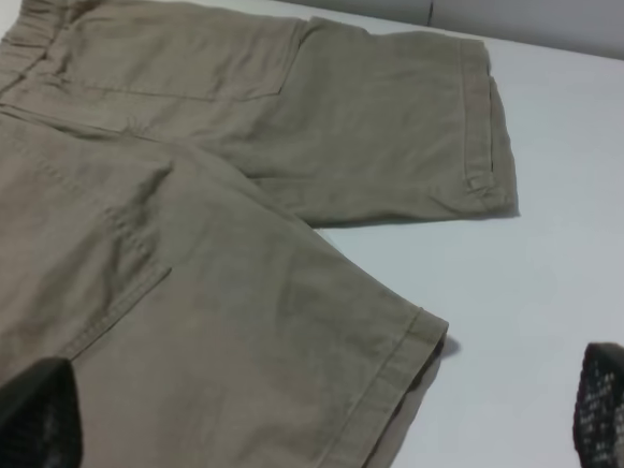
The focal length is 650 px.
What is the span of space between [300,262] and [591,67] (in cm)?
35.6

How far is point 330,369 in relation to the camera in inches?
16.04

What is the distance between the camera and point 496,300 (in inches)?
17.64

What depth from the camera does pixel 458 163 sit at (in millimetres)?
524

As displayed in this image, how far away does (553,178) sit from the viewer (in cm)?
52.0

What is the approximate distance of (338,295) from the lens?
437 mm

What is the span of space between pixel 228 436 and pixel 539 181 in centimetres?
30.8

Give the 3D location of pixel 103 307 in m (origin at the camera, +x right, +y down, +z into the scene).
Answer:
(-0.138, 0.049, 0.434)

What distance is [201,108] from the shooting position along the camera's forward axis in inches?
21.85

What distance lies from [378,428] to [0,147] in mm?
362

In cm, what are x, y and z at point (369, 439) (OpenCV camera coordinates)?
(3.4, 12.0, 38.4)

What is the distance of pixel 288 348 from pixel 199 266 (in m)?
0.089

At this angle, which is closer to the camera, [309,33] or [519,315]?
[519,315]

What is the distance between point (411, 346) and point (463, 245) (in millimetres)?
100

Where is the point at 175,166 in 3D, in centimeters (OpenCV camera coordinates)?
(-10.6, -5.2, 50.7)

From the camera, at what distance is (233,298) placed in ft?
1.433

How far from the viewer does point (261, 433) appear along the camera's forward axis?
38.5 centimetres

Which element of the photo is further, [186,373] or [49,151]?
[49,151]

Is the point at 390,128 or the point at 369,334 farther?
the point at 390,128

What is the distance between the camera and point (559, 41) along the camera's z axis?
0.634 meters

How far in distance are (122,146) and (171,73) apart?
99mm
